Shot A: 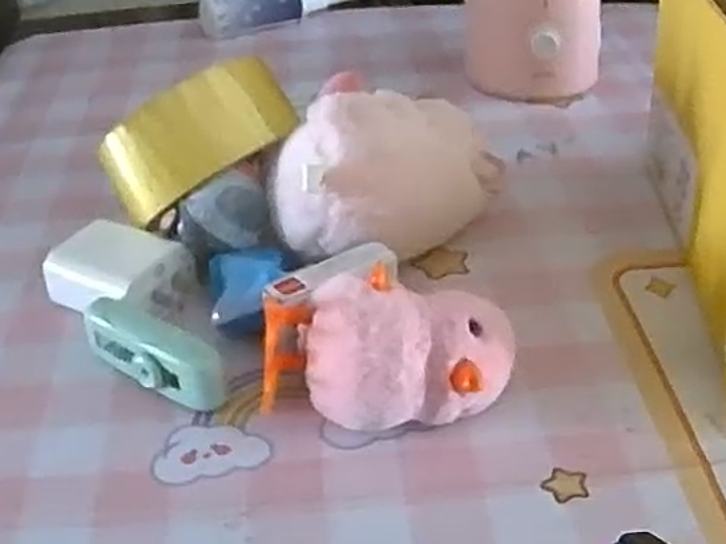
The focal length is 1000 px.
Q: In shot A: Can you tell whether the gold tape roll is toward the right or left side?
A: Left.
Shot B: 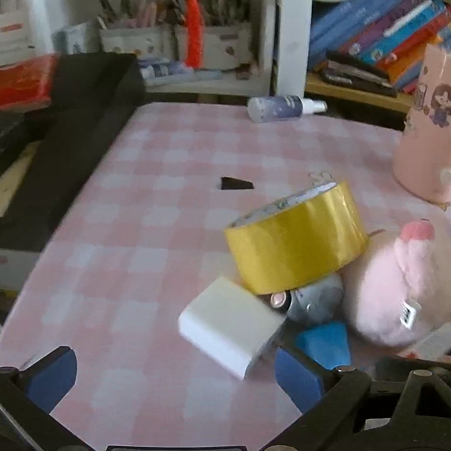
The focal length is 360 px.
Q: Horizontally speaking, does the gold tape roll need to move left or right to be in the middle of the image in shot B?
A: Left.
